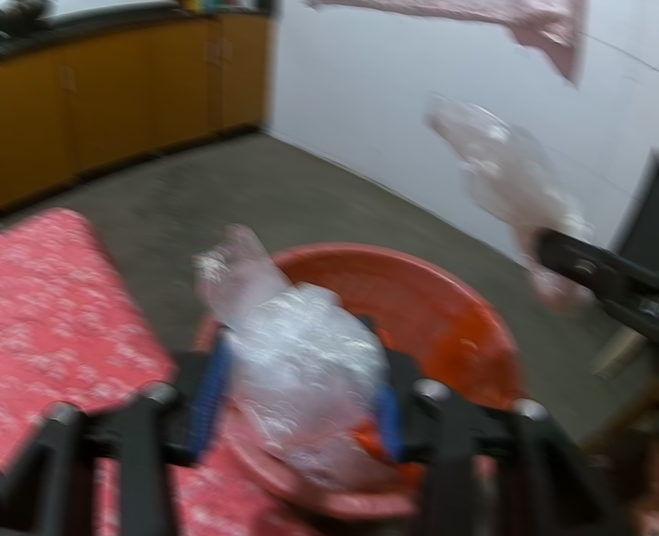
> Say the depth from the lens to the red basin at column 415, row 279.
37.7 centimeters.
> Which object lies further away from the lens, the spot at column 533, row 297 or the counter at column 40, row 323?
The spot at column 533, row 297.
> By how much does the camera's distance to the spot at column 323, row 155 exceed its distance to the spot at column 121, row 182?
38.5 centimeters.
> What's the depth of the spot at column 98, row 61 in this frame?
101.1 centimeters.
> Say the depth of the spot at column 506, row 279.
118.2 centimeters.
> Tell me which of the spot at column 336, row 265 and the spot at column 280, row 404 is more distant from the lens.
The spot at column 336, row 265.
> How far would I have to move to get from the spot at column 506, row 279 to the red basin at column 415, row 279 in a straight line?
99.8 centimeters.
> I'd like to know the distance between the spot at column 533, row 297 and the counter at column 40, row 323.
137.4 centimeters.
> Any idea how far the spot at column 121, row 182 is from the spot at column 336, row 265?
147.8 centimeters.
